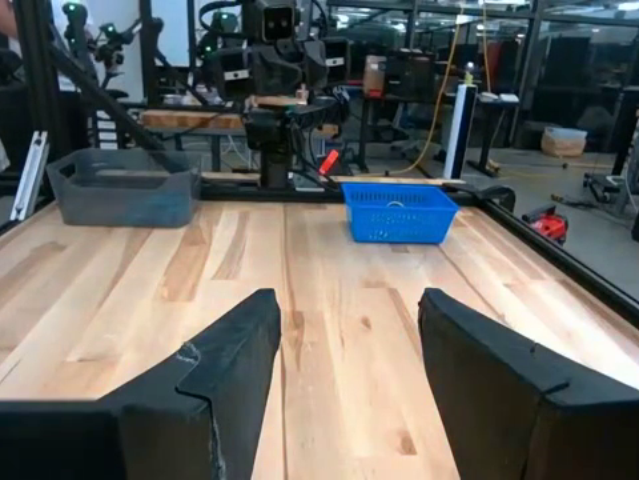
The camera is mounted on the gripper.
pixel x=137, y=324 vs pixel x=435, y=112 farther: pixel x=435, y=112
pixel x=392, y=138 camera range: 161.2 inches
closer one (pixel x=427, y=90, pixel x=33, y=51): pixel x=33, y=51
